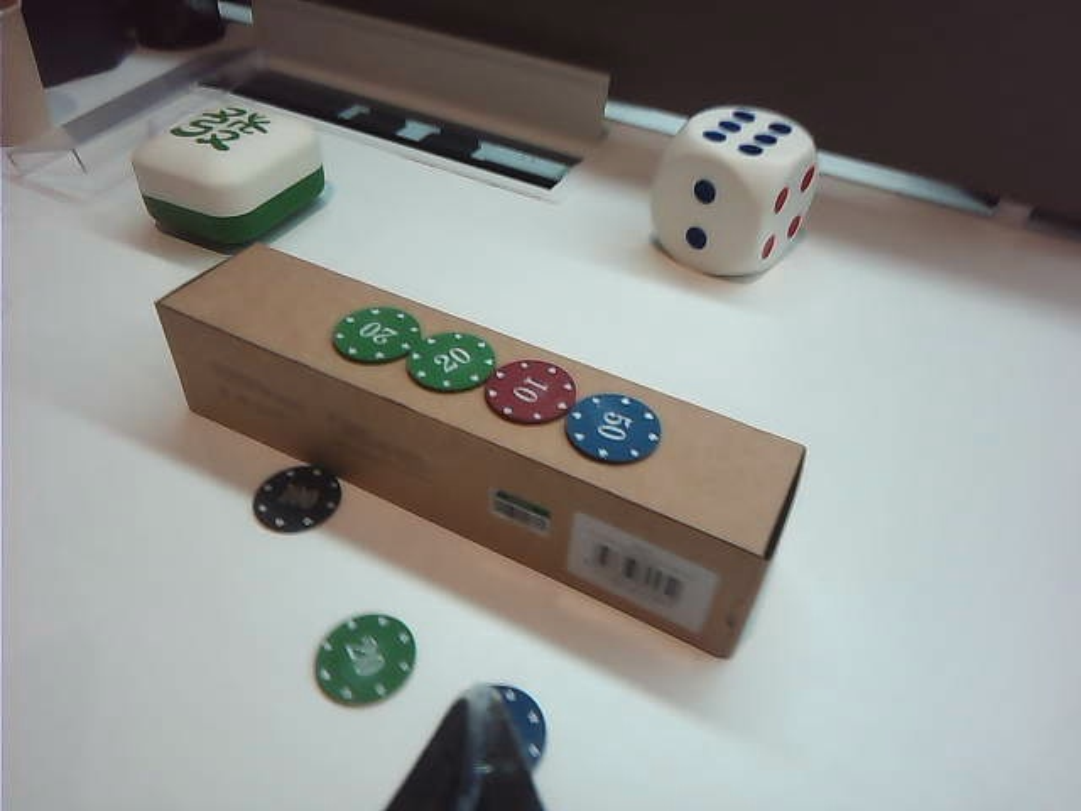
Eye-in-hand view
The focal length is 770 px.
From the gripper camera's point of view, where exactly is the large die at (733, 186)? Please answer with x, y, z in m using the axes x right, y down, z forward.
0.110, -0.130, 0.462
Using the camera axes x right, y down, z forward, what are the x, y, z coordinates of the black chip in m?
-0.116, 0.044, 0.355
